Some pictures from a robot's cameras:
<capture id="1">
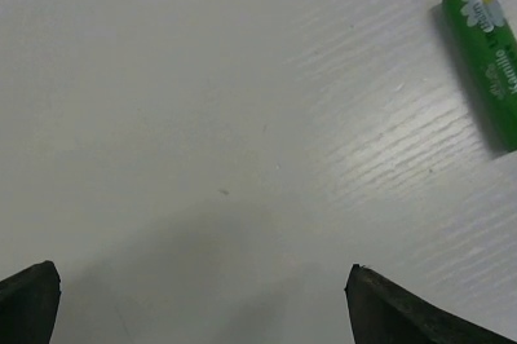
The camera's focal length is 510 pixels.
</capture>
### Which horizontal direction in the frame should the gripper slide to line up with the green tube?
right

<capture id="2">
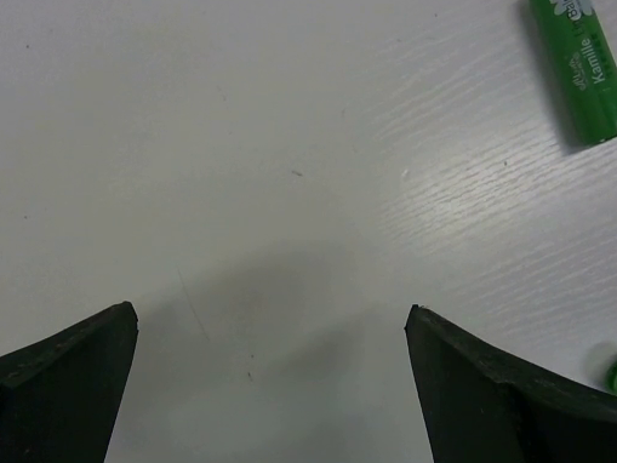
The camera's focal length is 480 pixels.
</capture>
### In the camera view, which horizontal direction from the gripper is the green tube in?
right

